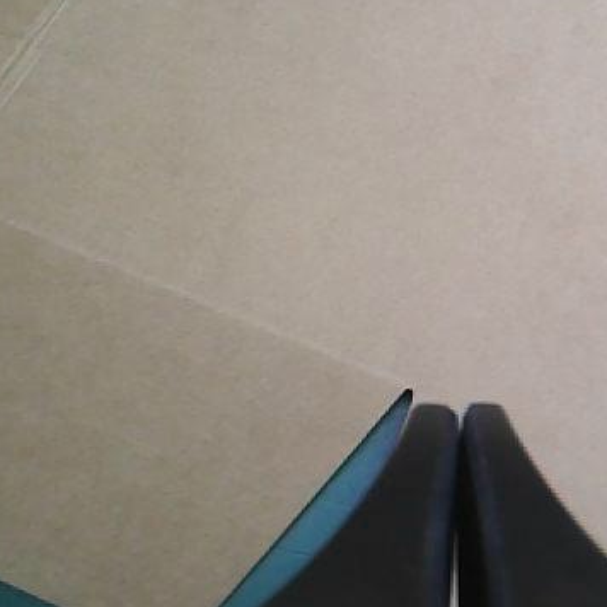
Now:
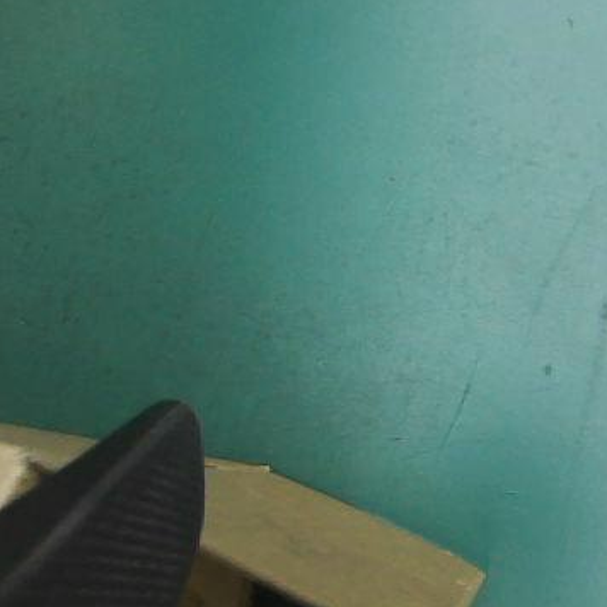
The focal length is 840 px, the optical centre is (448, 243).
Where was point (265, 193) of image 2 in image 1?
out of view
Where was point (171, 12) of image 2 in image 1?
out of view
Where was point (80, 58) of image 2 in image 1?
out of view
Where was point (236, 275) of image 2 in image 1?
out of view
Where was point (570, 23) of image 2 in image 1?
out of view
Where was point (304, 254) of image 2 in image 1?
out of view
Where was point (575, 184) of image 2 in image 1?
out of view
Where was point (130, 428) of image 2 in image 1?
on the gripper
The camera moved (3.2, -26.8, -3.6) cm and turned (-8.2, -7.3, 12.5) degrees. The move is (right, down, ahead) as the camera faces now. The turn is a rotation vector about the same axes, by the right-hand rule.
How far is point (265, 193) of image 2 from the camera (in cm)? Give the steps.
In image 1: out of view, so can't triangulate
Depth: about 40.5 cm
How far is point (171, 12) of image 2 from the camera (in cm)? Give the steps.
In image 1: out of view, so can't triangulate
Depth: about 43.4 cm
